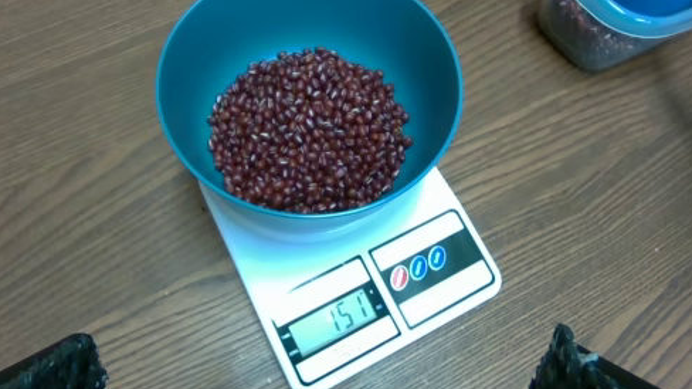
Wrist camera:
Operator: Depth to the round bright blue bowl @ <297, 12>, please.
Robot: roughly 30.5 cm
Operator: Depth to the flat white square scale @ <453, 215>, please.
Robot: roughly 31.4 cm
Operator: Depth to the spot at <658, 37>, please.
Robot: roughly 33.8 cm
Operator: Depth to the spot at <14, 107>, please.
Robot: roughly 34.5 cm
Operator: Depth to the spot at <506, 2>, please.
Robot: roughly 42.4 cm
